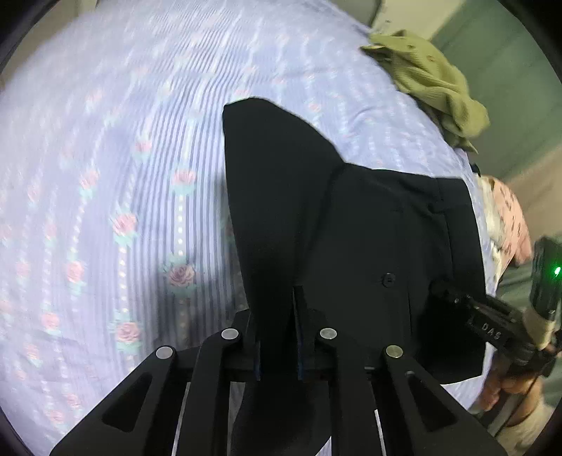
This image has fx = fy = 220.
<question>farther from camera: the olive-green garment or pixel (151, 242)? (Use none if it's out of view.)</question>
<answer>The olive-green garment</answer>
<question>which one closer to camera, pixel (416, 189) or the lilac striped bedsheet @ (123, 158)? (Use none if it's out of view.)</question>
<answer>The lilac striped bedsheet @ (123, 158)</answer>
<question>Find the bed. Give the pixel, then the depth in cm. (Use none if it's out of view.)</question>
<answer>(105, 175), 15.4 cm</answer>
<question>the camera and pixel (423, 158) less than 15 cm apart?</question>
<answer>No</answer>
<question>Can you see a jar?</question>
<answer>No</answer>
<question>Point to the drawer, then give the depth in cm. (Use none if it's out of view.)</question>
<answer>none</answer>
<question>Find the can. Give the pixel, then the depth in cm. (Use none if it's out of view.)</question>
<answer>none</answer>
